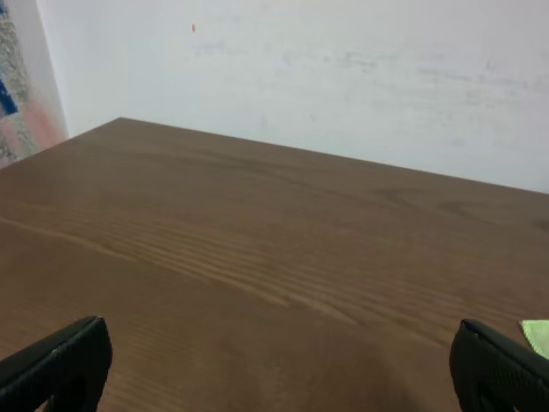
measured depth of the point at [104, 343]: 95 mm.
the point at [365, 197] depth (from camera): 510 mm.
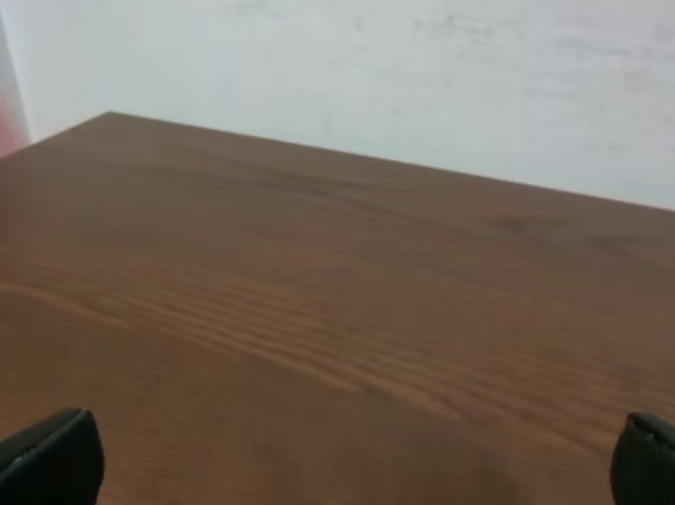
measured depth of the point at [258, 192]: 557 mm.
the point at [646, 290] depth (from camera): 435 mm.
